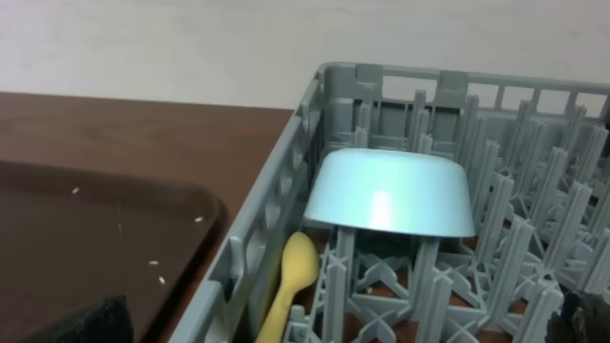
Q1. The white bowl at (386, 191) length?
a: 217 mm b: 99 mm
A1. b

